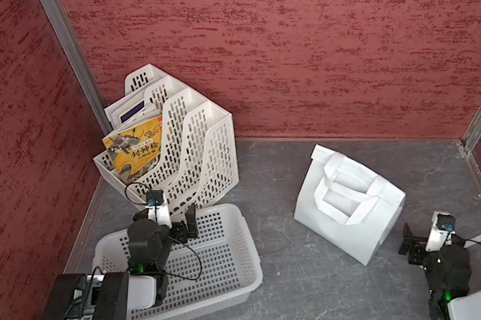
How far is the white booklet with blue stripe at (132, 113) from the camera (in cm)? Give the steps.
True size ≈ 13.8 cm
Opposite edges: (107, 122), (158, 104)
Size in the image = √((158 − 107)² + (122 − 104)²) = 54 px
Focal length ≈ 370 px
Distance from the camera = focal length × true size / size in the image = 370 × 13.8 / 54 = 94.6 cm
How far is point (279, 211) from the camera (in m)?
1.058
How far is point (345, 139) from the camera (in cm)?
127.1
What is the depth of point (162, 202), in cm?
81.0
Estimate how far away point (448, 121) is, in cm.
122.0
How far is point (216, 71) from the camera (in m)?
1.062
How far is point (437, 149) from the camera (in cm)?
121.7
